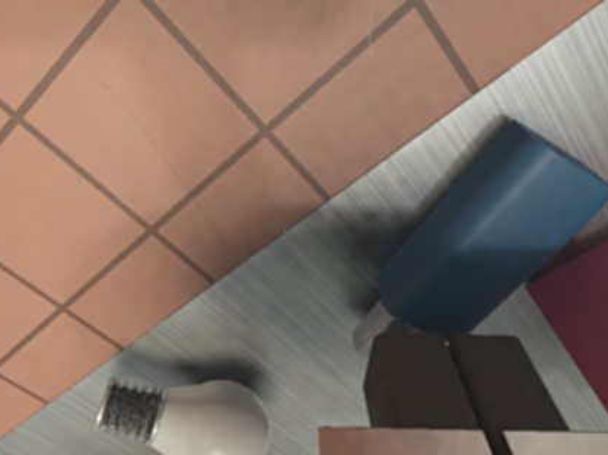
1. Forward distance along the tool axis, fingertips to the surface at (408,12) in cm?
around 1.8 centimetres
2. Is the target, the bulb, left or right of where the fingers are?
left
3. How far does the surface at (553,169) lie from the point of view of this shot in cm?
around 7.1 centimetres
